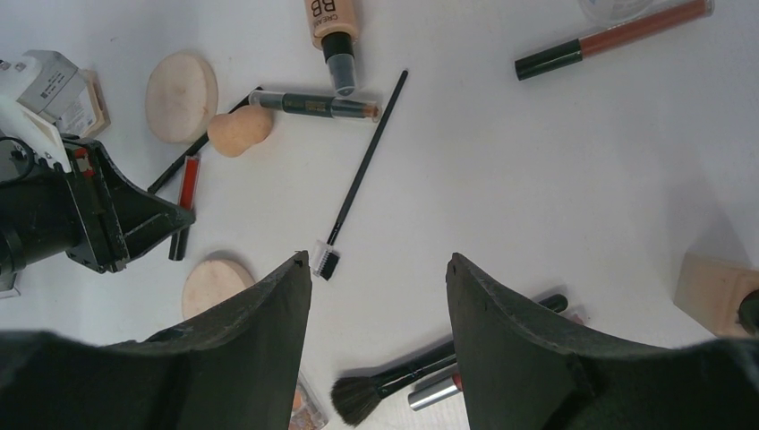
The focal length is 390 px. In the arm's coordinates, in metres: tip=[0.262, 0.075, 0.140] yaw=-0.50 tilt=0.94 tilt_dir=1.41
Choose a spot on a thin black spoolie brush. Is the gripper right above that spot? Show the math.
Thin black spoolie brush: pixel (325, 260)
Where the gripper would land: (458, 235)
Offset right in the picture ≈ -0.109 m
Offset up in the picture ≈ -0.024 m
Picture right, in the arm's axes = (cos(yaw), sin(yaw)) = (cos(-0.50), sin(-0.50)) = (0.878, -0.479)
Picture up, in the arm's axes = (-sin(yaw), cos(yaw)) = (0.479, 0.878)
Move = offset right × picture right + offset up × picture up = -0.109 × (0.878, -0.479) + (-0.024) × (0.479, 0.878) = (-0.107, 0.031) m
New position = tip + move = (0.262, 0.075) + (-0.107, 0.031) = (0.155, 0.106) m
Length of the move = √((-0.107)² + 0.031²) = 0.111 m
Lined up (within 0.02 m)? 0.111 ≥ 0.02, so no
